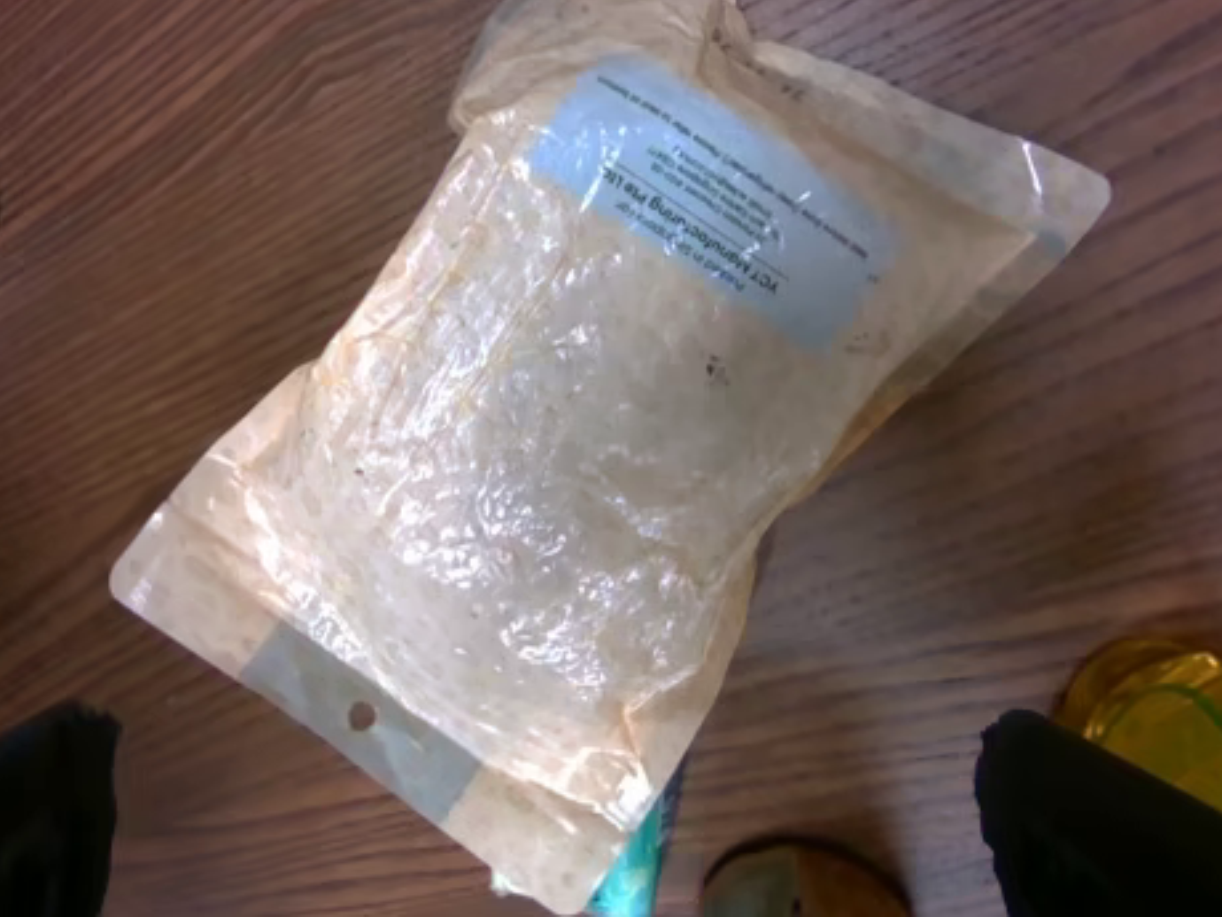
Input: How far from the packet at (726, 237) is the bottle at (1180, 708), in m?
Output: approx. 0.148 m
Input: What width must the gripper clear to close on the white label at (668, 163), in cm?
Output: approx. 3.1 cm
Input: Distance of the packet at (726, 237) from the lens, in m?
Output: approx. 0.187 m
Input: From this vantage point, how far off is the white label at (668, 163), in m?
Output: approx. 0.183 m
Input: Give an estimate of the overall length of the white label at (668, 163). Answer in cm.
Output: approx. 7.6 cm
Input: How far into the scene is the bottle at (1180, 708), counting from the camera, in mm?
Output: approx. 193 mm
